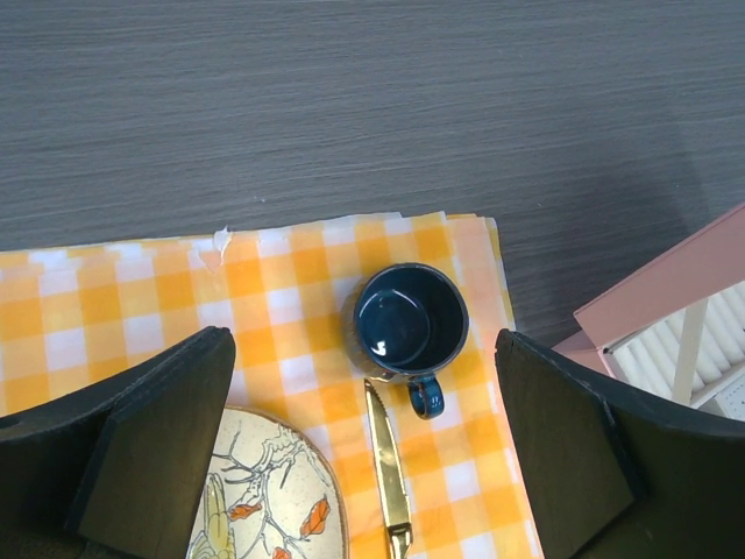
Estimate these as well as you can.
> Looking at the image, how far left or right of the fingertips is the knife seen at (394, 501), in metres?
My estimate is 0.018 m right.
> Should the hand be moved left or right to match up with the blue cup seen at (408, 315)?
Pretty sure it's right.
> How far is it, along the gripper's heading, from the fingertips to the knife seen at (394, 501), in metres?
0.005 m along the approach axis.
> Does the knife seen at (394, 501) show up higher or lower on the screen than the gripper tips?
In the picture, the knife seen at (394, 501) appears lower than the gripper tips.
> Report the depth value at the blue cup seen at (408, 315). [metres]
Maybe 0.353 m.
